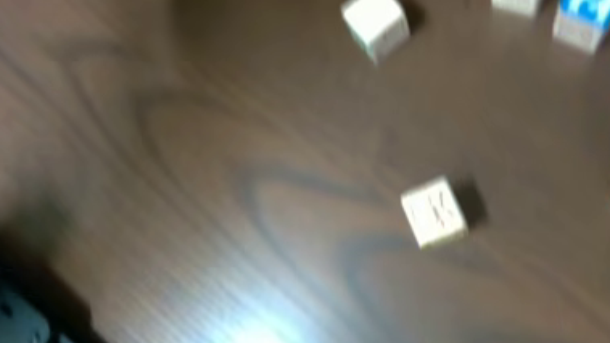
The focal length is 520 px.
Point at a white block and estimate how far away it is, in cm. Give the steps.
Pixel: (374, 13)
Endpoints: (354, 38), (398, 3)
Size in pixels = sqrt((398 - 354)^2 + (38 - 3)^2) = 56 px
Real size: about 3.5 cm
Distance = focal length * real size / size in pixels = 520 * 3.5 / 56 = 32.5 cm
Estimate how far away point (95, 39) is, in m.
0.42
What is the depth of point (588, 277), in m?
0.31
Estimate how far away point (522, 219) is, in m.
0.32
